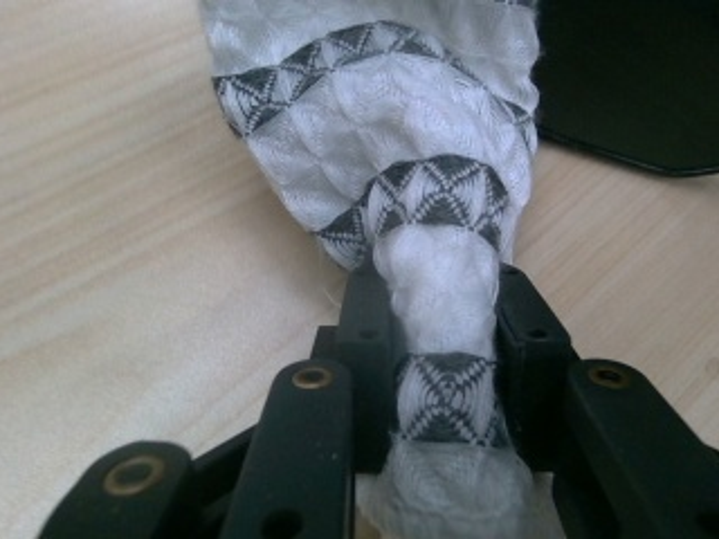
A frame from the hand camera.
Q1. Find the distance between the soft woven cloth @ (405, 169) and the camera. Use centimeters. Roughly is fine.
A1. 8 centimeters.

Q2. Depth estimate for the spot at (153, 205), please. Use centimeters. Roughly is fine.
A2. 13 centimeters.

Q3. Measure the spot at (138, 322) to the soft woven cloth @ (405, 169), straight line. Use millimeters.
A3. 77 millimeters.

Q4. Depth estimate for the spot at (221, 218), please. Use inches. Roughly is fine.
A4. 5 inches.

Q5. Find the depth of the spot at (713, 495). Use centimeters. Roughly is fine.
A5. 5 centimeters.

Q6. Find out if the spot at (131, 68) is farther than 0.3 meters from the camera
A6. No.

